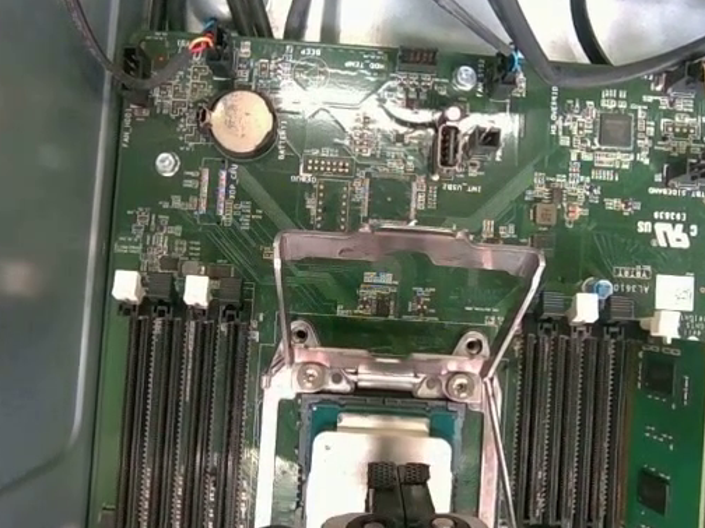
**Depth reading at the green module at (655, 447)? (Unit: centimeters) Digits only.**
15.8

**Depth reading at the cpu cover at (288, 296)? (Unit: centimeters) Digits only.**
17.7

**Depth reading at the spot at pixel (505, 511)? (Unit: centimeters) Digits only.**
17.3

**Depth reading at the spot at pixel (245, 126)? (Unit: centimeters) Digits only.**
17.5

**Depth reading at the spot at pixel (677, 412)? (Unit: centimeters) Digits only.**
15.2

